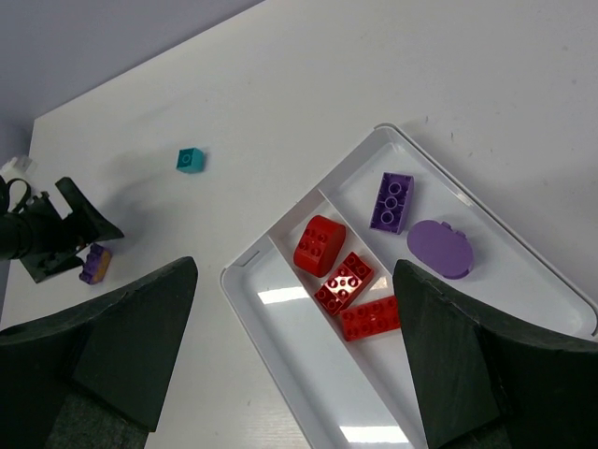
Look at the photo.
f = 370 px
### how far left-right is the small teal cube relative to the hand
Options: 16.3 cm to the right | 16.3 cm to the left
16.3 cm to the left

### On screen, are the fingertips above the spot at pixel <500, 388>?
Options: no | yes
yes

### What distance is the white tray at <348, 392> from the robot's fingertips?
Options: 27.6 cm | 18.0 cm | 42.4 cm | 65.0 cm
27.6 cm

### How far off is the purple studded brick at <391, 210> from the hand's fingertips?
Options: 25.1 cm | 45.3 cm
25.1 cm

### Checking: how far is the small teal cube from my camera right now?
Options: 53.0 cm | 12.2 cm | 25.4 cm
53.0 cm

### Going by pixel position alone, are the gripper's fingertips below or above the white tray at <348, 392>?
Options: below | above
above

